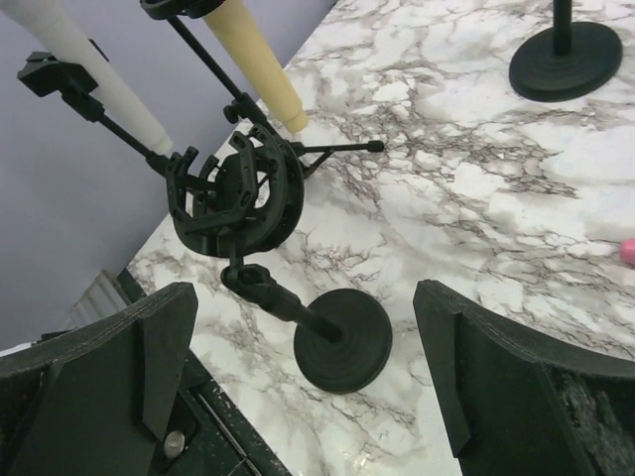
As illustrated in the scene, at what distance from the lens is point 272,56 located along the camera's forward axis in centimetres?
34.2

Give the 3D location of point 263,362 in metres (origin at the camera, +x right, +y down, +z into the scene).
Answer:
(-0.066, 0.142, 0.451)

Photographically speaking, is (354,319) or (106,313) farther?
(106,313)

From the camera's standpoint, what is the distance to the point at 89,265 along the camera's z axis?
678mm

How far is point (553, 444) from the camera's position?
6.3 cm

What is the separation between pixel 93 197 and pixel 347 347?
0.503 m

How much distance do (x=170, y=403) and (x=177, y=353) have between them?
0.051 ft

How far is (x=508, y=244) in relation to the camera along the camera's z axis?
380 millimetres

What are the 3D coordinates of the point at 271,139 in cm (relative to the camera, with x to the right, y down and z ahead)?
(-3.3, -6.8, 26.1)

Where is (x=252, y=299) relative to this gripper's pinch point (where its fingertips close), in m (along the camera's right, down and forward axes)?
(-0.044, 0.024, 0.138)

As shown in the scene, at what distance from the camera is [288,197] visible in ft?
0.849

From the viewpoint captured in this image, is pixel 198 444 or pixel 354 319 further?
pixel 198 444

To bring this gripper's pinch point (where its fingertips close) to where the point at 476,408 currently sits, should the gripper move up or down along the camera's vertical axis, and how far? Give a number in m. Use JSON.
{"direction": "down", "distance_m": 0.020}

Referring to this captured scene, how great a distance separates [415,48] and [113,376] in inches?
24.24

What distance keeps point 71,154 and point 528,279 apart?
643mm

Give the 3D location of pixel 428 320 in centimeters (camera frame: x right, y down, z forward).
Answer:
(3.7, 2.8, 13.3)

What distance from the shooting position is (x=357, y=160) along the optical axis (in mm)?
529

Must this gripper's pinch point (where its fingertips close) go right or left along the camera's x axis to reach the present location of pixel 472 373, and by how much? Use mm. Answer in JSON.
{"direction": "right", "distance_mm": 43}

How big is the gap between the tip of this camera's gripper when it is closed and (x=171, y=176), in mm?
178

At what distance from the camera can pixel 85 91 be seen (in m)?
0.384

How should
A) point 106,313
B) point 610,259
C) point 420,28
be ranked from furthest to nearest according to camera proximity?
point 106,313 → point 420,28 → point 610,259

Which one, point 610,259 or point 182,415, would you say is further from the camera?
point 182,415

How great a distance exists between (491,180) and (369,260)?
0.519 feet

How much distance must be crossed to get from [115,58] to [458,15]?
518mm

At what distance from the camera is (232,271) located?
0.272 metres

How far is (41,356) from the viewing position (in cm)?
8.0

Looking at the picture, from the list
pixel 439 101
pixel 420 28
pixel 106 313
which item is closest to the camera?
pixel 439 101
